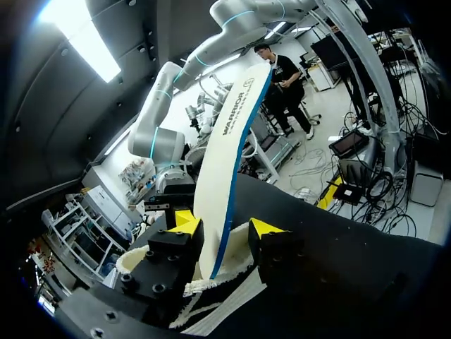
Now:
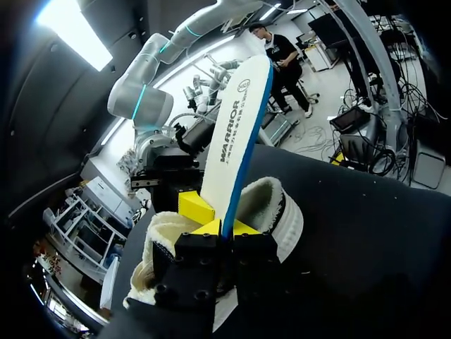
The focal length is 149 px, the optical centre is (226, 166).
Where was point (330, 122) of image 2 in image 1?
[330, 146]
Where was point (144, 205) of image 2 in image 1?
[145, 220]
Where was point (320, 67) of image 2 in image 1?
[322, 87]
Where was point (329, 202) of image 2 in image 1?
[305, 242]
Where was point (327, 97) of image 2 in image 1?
[328, 117]
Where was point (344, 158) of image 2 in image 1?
[342, 182]
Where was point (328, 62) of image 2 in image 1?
[331, 81]
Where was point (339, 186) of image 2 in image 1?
[316, 229]
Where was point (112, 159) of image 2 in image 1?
[114, 170]
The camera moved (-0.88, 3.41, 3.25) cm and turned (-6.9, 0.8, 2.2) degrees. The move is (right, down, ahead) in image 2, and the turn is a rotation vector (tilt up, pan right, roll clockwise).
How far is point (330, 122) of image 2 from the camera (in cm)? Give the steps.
Same point in image 1: (330, 146)
Lens distortion: too large to triangulate
Depth ≈ 77.8 cm
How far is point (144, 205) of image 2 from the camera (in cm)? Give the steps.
Same point in image 1: (145, 220)
Lens distortion: too large to triangulate
Depth ≈ 127.0 cm
